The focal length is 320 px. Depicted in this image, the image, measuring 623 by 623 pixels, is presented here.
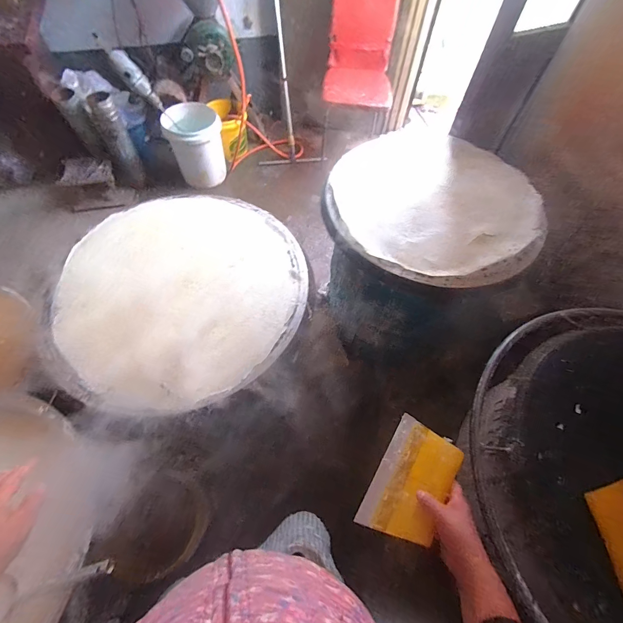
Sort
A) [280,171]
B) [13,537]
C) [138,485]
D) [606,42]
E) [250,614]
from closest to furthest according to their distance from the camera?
[250,614] → [13,537] → [138,485] → [606,42] → [280,171]

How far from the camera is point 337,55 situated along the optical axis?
1.97m

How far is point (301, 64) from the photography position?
2.22m

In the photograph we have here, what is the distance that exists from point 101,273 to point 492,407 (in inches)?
40.05

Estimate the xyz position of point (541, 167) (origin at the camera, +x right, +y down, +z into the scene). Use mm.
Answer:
(903, -567, 1247)

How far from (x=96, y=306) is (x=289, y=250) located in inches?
18.86

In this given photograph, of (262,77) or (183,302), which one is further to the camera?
(262,77)

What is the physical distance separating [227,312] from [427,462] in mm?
509

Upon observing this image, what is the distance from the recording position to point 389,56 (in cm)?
197.6

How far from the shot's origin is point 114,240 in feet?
2.75

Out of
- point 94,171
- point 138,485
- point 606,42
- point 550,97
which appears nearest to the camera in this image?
point 138,485

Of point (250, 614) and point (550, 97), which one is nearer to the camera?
point (250, 614)

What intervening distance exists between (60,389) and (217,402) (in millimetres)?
315

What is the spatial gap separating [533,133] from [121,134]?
1994 mm

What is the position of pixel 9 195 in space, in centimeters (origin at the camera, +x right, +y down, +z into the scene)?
(-172.0, -66.2, 181.0)

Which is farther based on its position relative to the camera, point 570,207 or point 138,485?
point 570,207

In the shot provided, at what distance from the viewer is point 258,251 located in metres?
0.83

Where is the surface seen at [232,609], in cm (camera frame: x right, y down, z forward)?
(-7.0, 26.1, 27.9)

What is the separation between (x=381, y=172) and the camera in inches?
40.09

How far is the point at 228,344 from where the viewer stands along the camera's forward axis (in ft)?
2.31

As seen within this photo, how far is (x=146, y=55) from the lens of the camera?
6.126 feet

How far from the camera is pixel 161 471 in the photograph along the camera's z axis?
2.449ft

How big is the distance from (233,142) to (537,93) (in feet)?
5.39
